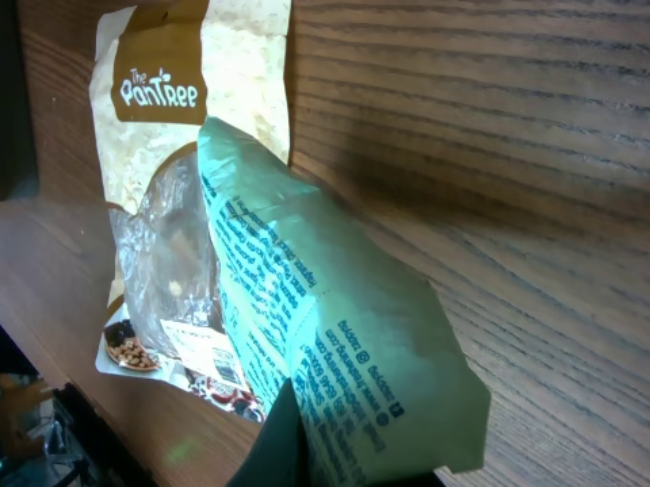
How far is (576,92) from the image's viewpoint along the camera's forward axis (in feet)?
0.406

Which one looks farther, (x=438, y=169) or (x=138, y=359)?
(x=138, y=359)

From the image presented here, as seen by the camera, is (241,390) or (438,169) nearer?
(438,169)

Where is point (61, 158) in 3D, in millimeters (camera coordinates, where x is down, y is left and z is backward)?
(-68, 210, -361)

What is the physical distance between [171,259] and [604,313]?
200mm

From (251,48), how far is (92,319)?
1.088ft

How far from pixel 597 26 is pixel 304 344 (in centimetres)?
11.8

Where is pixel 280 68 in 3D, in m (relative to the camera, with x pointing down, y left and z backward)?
(-0.072, 0.018, -0.182)

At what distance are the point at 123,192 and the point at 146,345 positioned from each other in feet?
0.307

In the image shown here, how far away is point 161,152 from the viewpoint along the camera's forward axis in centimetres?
23.1

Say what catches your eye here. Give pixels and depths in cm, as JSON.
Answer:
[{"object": "packet", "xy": [327, 325], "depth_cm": 7.9}]

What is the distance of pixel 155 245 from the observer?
0.242 m

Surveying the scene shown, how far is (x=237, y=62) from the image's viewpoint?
19.0 centimetres

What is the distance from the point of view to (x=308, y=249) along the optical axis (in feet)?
0.297

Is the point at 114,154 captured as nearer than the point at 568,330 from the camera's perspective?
No

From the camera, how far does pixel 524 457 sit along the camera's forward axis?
16.6cm

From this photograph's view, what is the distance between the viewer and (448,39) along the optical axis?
14.4cm

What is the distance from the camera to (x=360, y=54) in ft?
0.545
